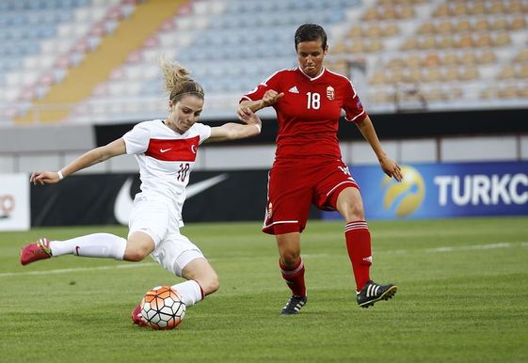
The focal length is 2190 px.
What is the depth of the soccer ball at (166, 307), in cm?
1460.2
